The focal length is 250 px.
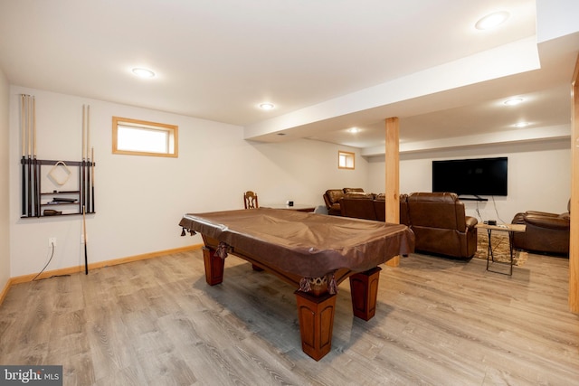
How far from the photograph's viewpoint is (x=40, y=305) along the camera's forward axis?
2441 mm

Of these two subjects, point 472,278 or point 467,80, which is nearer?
point 467,80

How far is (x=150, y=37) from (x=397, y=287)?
11.4 ft

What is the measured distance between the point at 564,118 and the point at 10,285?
29.6 ft

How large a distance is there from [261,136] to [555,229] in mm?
5050

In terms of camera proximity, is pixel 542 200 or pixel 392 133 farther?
pixel 542 200

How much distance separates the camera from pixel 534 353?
5.63 ft

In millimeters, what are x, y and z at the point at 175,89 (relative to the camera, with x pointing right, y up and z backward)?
(-1461, 1328, -3174)

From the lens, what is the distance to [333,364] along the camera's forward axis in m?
1.63

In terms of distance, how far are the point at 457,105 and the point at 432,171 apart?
16.3ft

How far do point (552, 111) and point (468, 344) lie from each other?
472 cm

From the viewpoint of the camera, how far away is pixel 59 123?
10.8ft

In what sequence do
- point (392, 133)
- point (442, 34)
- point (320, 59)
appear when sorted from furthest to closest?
point (392, 133) > point (320, 59) > point (442, 34)

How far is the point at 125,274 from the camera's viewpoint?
3.30 meters

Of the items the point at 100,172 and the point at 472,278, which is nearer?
the point at 472,278

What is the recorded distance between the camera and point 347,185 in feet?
26.4

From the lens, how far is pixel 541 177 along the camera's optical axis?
5.83 meters

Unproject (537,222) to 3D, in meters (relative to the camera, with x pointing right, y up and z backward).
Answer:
(3.91, -0.47, -3.91)

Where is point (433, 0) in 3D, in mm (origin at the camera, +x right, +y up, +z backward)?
(973, 1299, -1676)

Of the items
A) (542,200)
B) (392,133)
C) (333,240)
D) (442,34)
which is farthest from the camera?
(542,200)

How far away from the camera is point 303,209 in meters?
5.28

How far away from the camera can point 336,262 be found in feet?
4.65

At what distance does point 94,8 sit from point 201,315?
2530 mm
